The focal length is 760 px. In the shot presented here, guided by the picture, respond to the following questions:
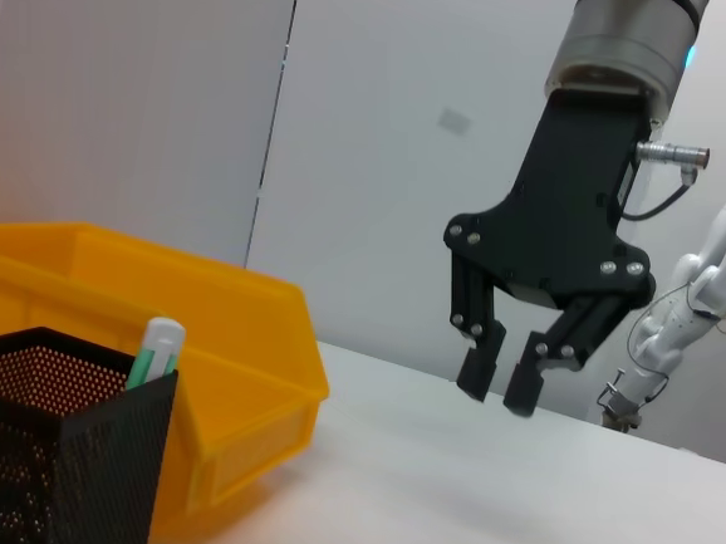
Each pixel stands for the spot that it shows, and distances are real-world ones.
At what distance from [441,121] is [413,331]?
0.225 m

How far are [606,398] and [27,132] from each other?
178.1cm

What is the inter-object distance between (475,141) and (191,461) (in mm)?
518

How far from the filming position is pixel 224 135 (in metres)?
0.749

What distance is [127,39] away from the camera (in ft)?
1.904

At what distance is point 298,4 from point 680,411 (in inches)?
73.26

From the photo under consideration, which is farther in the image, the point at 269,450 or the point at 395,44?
the point at 395,44

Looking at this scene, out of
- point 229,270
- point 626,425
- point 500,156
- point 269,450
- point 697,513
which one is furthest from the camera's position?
point 626,425

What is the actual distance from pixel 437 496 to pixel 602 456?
0.703 feet

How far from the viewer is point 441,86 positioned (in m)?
0.787

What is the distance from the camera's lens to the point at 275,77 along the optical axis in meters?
0.819

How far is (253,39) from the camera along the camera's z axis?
0.754 m

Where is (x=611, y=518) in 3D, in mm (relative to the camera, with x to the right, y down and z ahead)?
(173, 172, 541)

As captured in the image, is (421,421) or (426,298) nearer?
(421,421)

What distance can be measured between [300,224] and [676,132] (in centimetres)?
183.4

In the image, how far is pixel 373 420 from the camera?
0.631 meters

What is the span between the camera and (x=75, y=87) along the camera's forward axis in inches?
21.36

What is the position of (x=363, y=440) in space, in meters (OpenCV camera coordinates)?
(0.000, 0.128, 0.583)

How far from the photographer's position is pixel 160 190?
0.670 metres

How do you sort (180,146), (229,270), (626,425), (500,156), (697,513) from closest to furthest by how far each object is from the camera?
(229,270)
(697,513)
(180,146)
(500,156)
(626,425)

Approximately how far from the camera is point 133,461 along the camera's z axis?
11.95 inches

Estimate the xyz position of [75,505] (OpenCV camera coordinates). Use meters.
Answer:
(-0.102, 0.083, 0.274)
